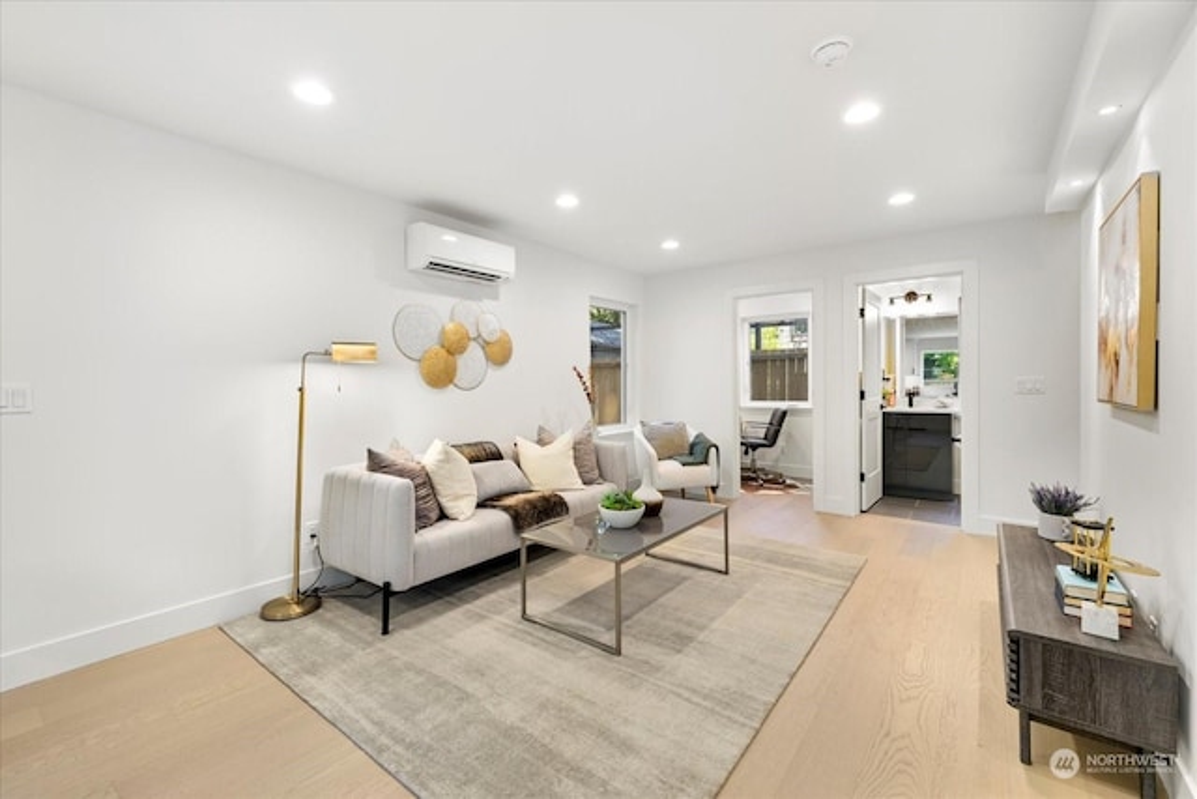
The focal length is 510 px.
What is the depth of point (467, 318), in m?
3.975
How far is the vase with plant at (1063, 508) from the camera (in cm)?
248.0
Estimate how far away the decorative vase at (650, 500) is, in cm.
309.8
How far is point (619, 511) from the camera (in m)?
2.822
